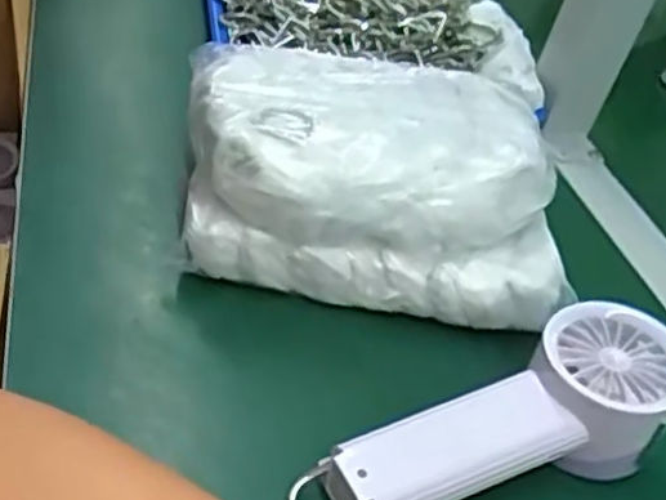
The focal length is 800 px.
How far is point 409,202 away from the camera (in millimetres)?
446

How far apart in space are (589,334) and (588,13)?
28.5 centimetres

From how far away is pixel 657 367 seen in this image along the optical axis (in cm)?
41.6

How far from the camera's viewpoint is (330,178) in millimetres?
439

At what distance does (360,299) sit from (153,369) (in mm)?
130

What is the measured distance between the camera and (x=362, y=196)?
44.2 centimetres

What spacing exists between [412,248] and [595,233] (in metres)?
0.125

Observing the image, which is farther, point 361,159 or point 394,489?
point 361,159

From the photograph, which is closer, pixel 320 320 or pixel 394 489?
pixel 394 489

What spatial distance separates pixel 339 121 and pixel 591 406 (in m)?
0.193

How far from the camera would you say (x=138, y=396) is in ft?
1.336

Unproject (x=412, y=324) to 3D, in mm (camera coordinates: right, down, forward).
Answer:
(43, 43, 495)

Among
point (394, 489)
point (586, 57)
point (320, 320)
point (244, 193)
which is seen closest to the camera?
point (394, 489)

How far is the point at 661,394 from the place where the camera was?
1.336ft

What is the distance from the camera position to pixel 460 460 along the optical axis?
388mm

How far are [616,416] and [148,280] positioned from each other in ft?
0.809

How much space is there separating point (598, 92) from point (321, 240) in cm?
30.7

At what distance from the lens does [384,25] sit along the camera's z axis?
67.9 cm

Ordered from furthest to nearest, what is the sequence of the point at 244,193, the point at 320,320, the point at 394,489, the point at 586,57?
the point at 586,57 > the point at 320,320 > the point at 244,193 > the point at 394,489

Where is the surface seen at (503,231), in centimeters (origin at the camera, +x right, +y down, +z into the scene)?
(9.1, -1.1, 48.4)

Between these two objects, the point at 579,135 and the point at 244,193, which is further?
the point at 579,135

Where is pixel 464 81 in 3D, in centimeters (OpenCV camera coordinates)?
(8.3, -11.2, 55.9)

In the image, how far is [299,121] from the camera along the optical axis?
1.507 ft
